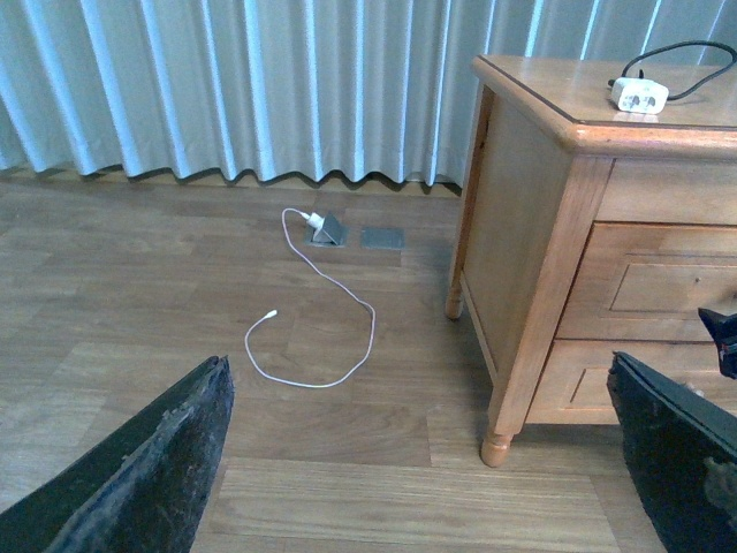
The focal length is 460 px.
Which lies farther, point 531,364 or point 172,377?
point 172,377

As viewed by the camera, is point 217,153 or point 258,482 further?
point 217,153

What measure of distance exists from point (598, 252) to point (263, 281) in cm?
81.3

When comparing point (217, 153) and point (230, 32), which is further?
point (217, 153)

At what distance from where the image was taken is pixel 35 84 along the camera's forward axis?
143.4cm

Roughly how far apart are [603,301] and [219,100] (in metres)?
1.30

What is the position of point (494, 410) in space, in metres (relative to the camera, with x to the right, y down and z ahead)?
(0.175, 0.176, 0.635)

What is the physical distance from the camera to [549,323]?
1.691ft

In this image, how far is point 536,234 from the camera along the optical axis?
0.49m

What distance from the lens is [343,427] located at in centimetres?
75.3

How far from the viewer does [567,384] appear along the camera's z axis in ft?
1.89

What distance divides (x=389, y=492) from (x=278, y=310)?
493mm

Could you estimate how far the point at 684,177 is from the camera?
0.42 m

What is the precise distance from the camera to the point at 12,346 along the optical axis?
0.91m

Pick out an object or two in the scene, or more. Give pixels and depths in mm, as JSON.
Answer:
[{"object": "charger", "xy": [636, 95], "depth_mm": 412}]

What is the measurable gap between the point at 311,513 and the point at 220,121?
1229mm

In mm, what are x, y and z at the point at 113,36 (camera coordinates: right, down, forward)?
(-745, -722, 1329)

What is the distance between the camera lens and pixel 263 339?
0.94 metres
